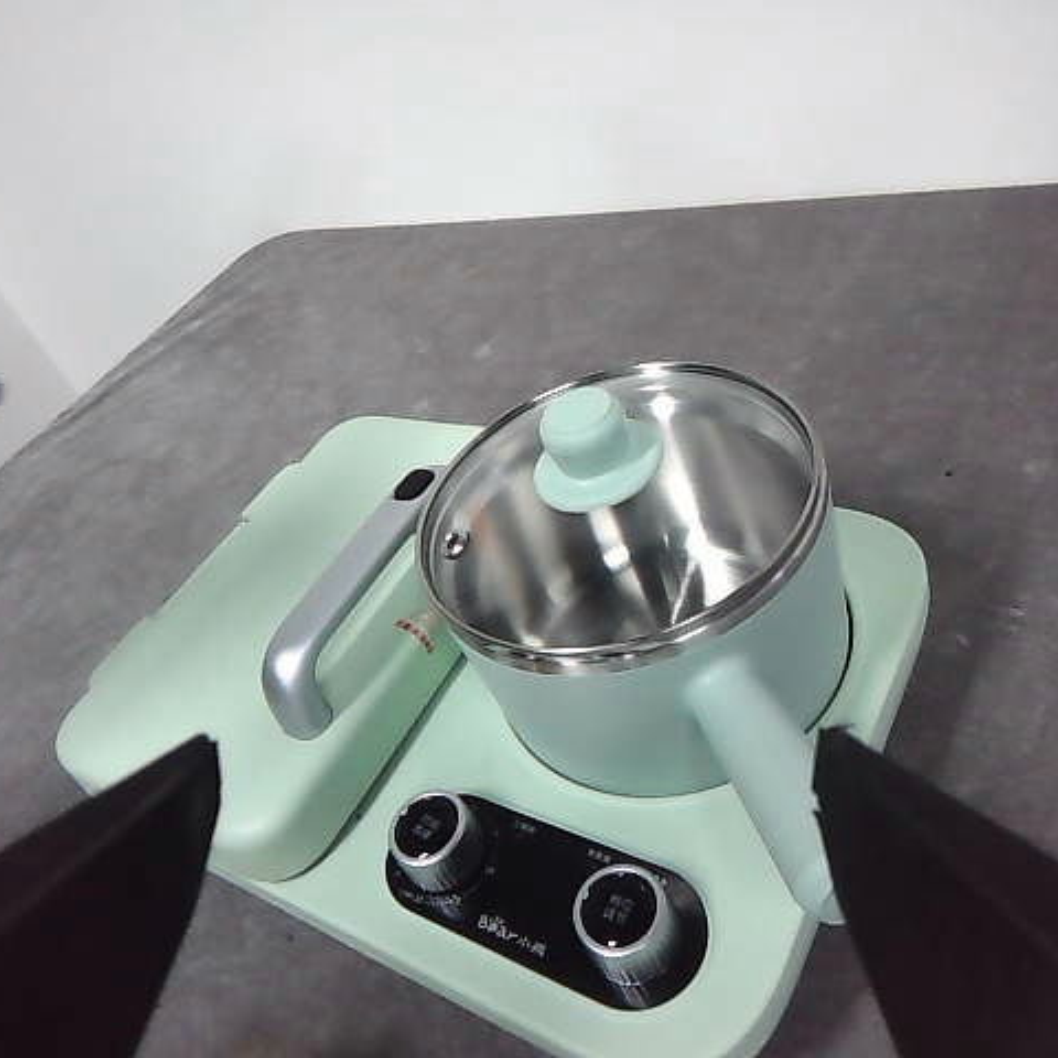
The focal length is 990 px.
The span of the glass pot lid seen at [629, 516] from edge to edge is 10 cm.
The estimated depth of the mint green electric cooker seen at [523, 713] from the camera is 38 cm.
